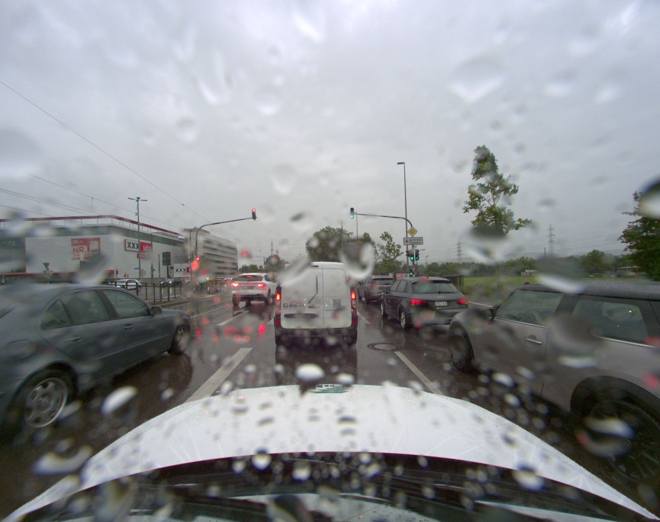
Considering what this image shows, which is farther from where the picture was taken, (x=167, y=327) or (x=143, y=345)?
(x=167, y=327)

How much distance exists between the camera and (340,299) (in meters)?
5.91

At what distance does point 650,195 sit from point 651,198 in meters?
0.27

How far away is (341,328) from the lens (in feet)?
19.1

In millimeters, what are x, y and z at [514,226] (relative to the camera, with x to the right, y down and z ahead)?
(9813, -1798, 16122)

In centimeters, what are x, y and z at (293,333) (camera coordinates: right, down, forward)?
(-73, 142, 573)

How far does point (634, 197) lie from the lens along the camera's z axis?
1255 inches

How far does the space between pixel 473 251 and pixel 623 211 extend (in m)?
23.8

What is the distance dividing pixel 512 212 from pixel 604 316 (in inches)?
575

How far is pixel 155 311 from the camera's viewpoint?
446 cm

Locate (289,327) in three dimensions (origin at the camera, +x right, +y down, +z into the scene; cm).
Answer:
(-82, 130, 576)

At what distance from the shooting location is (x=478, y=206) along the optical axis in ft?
57.2

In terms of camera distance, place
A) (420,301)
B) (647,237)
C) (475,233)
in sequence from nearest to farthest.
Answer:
(420,301), (475,233), (647,237)

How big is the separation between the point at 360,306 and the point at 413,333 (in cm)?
212

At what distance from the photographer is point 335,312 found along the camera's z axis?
5874 mm

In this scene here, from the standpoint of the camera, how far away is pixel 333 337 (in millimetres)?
5831

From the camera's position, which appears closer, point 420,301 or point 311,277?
point 311,277

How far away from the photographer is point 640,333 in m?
2.28

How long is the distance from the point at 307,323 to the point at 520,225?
14.6 m

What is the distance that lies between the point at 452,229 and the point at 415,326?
17.1 meters

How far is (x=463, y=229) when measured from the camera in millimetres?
22237

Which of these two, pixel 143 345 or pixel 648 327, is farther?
pixel 143 345

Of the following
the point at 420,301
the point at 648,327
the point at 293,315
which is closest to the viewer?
the point at 648,327
